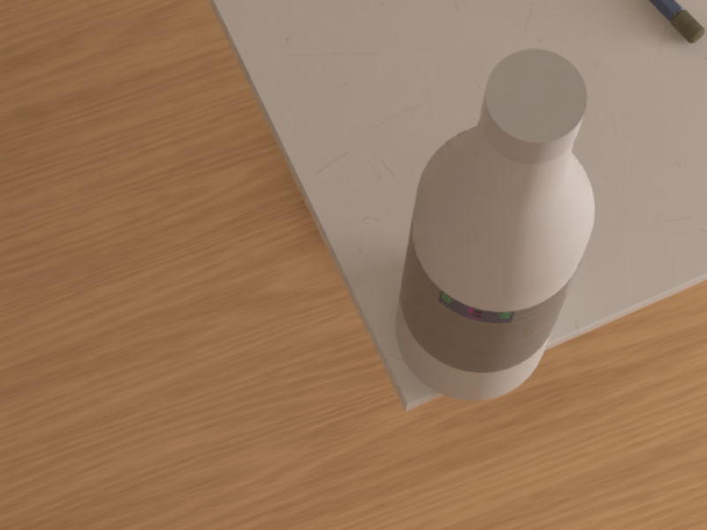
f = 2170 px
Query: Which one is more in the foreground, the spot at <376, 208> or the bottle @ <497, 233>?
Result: The bottle @ <497, 233>
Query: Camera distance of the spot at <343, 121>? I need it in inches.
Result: 34.8 inches
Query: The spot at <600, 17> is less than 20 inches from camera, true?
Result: No
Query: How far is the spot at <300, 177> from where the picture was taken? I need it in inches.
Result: 34.4 inches
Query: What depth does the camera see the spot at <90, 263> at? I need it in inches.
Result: 39.4 inches
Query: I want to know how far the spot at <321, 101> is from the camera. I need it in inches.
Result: 34.9 inches
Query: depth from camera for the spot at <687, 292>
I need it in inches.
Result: 39.5 inches
